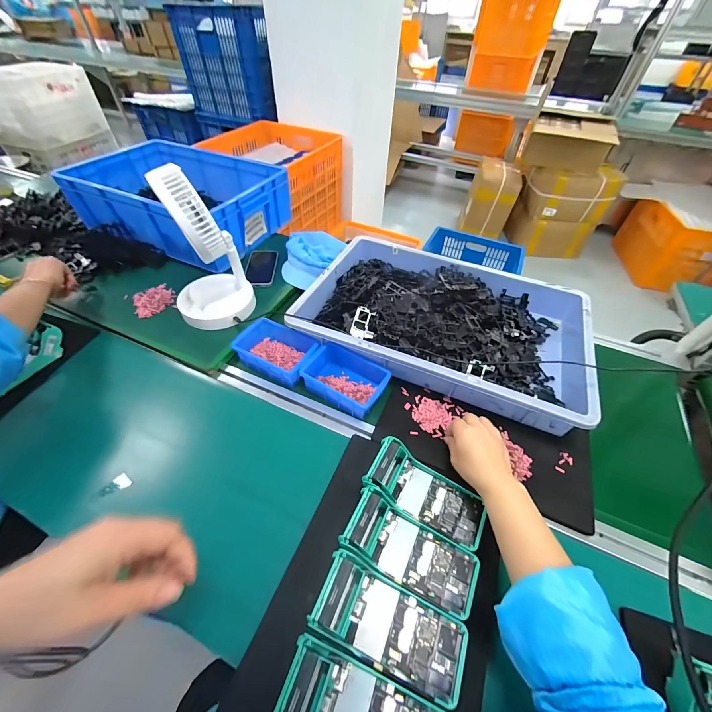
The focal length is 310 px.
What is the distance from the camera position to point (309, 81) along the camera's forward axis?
1.364m

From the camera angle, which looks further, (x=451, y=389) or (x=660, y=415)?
(x=660, y=415)

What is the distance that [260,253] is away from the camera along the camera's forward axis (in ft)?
2.968

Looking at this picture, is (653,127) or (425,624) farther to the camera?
(653,127)

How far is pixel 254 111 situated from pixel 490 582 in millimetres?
1850

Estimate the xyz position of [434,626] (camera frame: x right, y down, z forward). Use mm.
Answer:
(89, 308, 354)

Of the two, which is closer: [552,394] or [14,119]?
[552,394]

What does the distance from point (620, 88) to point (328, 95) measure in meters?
1.858

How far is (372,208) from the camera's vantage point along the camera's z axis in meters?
1.943

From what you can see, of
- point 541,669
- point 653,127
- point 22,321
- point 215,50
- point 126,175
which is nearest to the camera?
point 541,669

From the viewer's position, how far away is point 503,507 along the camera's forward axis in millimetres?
383

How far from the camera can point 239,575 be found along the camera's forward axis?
23.04 inches

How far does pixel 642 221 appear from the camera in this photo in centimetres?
197.7

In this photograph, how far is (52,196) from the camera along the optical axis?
2.886 feet

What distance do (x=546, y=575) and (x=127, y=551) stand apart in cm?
37.2

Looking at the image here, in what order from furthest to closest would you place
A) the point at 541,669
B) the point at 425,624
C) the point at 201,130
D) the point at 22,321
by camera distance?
the point at 201,130 > the point at 22,321 > the point at 425,624 > the point at 541,669

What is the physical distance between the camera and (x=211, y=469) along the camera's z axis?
62.4 cm

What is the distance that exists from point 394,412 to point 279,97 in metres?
1.501

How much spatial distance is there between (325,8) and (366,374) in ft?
5.017

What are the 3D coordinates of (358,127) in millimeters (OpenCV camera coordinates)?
(11, -1167, 1594)

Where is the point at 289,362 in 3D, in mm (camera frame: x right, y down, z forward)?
(-132, 13, 620)

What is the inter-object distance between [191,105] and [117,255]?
120.7cm

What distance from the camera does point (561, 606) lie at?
0.942 ft
